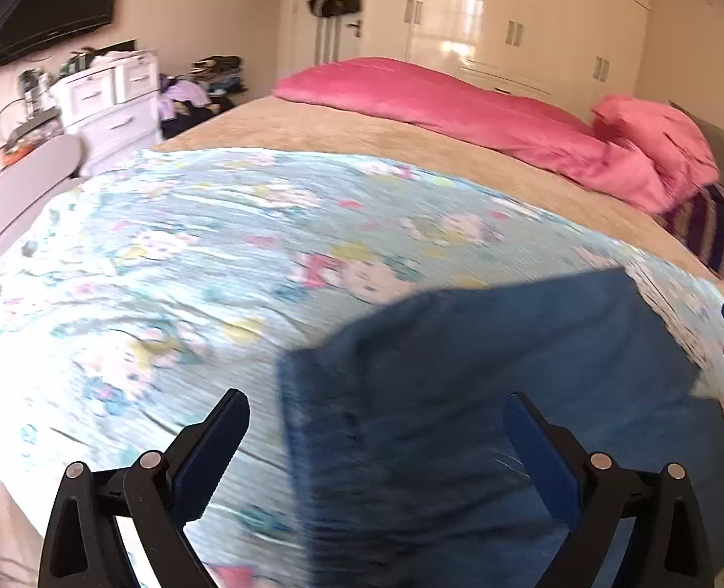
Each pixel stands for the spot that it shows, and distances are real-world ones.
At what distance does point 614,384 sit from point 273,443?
272 mm

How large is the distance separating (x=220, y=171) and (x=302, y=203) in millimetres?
197

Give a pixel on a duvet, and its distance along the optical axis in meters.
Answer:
(456,109), 0.765 meters

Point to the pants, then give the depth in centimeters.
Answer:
(482, 380), 19.8 centimeters

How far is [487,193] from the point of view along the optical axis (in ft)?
1.522

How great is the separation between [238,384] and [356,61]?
128.0 cm

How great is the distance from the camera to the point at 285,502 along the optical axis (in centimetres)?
14.3

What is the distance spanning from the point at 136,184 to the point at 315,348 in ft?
1.581

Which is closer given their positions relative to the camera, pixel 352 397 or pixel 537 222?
pixel 352 397

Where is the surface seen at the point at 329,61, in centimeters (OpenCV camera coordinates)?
(-36.2, -235.9, 253.2)

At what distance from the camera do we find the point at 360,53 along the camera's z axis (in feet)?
6.707

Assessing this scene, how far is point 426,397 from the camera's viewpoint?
0.185 meters

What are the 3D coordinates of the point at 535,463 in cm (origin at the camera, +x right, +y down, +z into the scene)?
(5.2, 5.1, 7.4)

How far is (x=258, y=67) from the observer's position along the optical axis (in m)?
2.320

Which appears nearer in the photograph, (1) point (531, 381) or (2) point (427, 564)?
(2) point (427, 564)

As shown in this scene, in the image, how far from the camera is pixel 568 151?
648 millimetres

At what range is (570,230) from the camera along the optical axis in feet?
1.389

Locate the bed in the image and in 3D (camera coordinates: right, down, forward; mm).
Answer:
(380, 139), at (38, -353, 659)

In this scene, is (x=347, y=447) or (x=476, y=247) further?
(x=476, y=247)

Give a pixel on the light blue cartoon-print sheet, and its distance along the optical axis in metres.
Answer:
(175,257), 0.290 metres

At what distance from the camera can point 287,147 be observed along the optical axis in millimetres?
563

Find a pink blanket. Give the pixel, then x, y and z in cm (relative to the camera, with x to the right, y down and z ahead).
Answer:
[482, 109], at (34.0, -54.0, 74.9)
